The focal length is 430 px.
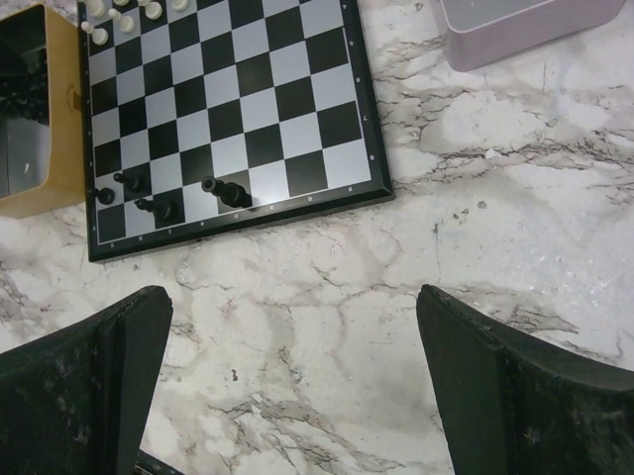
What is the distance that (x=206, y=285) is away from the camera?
0.365 m

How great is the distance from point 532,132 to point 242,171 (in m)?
0.217

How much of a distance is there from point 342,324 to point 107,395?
0.235 m

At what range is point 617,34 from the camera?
29.2cm

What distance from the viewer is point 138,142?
386mm

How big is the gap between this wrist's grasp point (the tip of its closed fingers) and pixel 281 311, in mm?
197

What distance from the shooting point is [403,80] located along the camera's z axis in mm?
335

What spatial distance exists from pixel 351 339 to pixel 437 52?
0.227m

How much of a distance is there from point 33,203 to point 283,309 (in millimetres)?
268

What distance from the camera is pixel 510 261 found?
29.4 centimetres

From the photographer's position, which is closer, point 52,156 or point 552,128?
point 552,128

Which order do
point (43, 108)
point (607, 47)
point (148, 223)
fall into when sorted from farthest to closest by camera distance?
point (43, 108) > point (148, 223) > point (607, 47)

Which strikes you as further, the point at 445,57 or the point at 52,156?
the point at 52,156

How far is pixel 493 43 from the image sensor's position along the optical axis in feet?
0.951

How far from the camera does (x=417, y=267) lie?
0.313 metres

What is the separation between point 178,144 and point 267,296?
15.4 centimetres

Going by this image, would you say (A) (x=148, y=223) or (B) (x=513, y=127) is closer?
(B) (x=513, y=127)

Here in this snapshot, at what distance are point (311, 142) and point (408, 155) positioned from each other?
0.245ft

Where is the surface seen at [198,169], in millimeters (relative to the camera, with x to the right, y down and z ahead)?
(-101, -57, 362)

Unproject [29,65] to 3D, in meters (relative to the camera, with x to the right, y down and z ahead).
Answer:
(-0.313, -0.187, 0.456)

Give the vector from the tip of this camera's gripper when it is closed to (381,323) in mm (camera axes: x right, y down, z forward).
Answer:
(56, 43, 167)

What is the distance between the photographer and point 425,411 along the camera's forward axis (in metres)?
0.299

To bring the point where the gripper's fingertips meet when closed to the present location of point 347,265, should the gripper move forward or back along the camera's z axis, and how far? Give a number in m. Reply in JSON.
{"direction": "forward", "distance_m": 0.180}

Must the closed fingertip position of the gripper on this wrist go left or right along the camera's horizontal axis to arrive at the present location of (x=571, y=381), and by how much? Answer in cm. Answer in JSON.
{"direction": "right", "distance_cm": 4.8}

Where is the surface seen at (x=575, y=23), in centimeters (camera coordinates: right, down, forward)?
(17.0, -14.1, 28.5)

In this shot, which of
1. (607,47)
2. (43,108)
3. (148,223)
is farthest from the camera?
(43,108)

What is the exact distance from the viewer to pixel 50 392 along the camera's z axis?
0.079 metres
